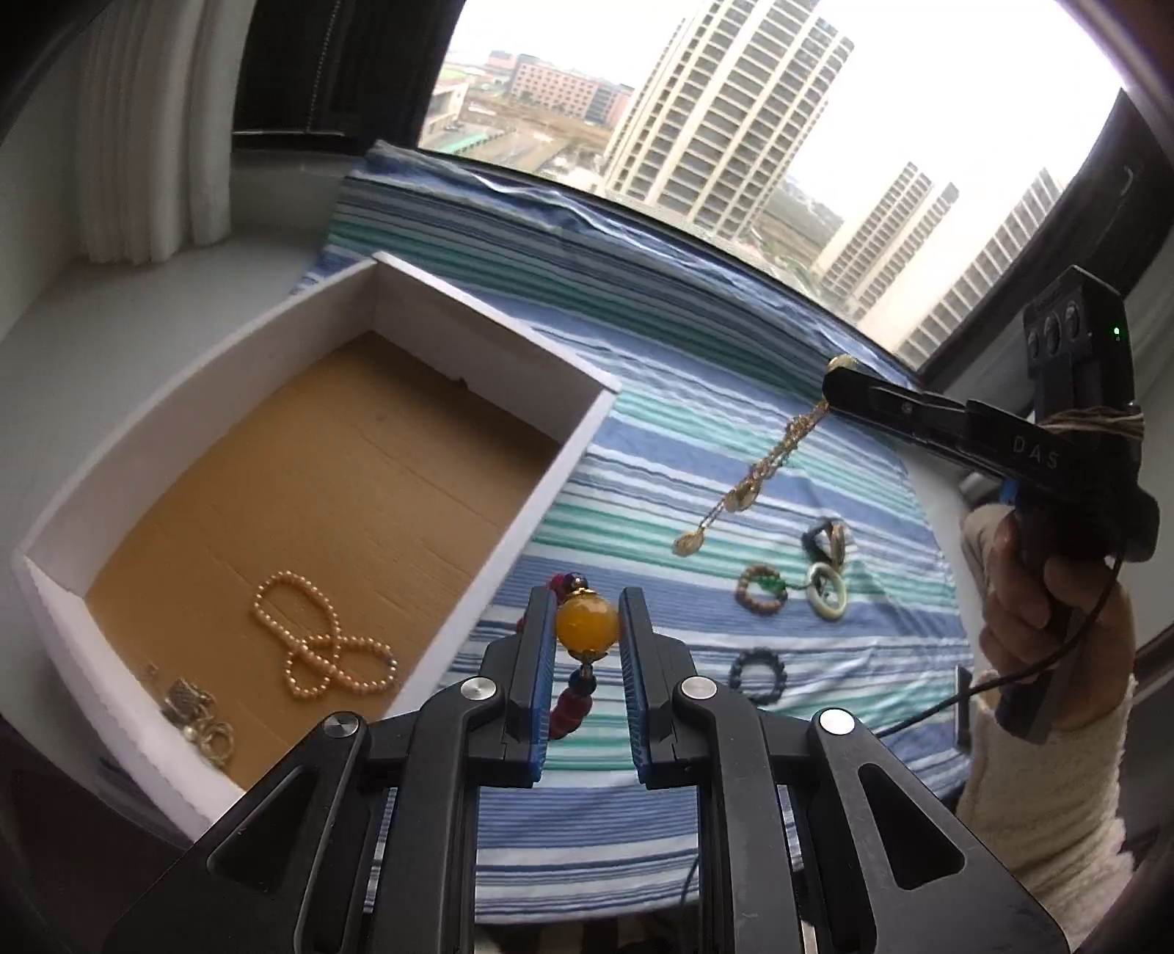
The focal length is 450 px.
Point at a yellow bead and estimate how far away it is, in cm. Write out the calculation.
Location: (588, 621)
Opposite edges: (564, 602), (609, 647)
Span in the image = sqrt((609 - 564)^2 + (647 - 602)^2) = 64 px
Physical span ≈ 1.7 cm
Depth = focal length * physical span / span in the image = 450 * 1.7 / 64 = 12.0 cm
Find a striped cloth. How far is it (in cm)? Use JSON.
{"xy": [715, 356], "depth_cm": 73.4}
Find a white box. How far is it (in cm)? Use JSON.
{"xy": [511, 365], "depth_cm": 44.3}
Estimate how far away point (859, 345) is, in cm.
80.5
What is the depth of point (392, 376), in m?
0.455
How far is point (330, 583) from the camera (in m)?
0.315
